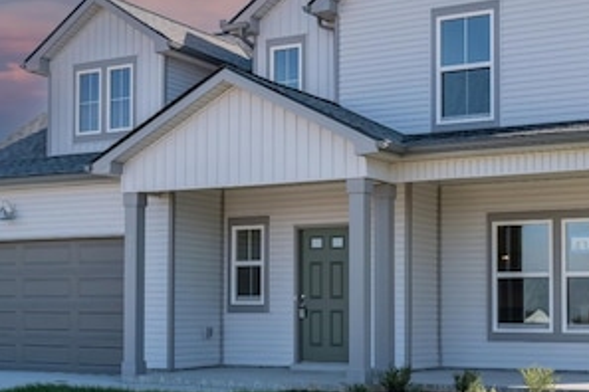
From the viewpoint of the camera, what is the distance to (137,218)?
1775cm

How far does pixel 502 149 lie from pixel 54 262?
27.7 feet

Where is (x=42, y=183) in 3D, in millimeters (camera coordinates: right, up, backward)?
(-4091, 213, -20029)

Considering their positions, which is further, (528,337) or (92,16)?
(92,16)

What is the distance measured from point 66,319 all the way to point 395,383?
274 inches

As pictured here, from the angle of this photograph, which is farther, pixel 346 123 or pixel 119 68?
pixel 119 68

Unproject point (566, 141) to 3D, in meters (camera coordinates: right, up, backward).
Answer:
(3.24, 0.65, -14.62)

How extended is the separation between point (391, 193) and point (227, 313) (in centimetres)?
454

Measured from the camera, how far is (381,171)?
15.7 m

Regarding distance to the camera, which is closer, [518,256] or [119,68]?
[518,256]

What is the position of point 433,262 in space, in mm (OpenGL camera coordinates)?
(2015, -960, -17917)

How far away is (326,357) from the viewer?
18383 millimetres

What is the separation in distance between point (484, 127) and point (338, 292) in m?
3.39

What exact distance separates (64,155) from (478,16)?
8.16 metres

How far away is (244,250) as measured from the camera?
63.6 ft

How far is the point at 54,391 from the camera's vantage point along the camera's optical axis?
15.8 metres

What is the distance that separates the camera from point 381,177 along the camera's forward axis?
51.5 feet

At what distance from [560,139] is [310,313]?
553 centimetres

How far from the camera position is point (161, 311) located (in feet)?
60.3

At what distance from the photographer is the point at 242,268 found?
19.4m

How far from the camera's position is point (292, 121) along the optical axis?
16.0 m
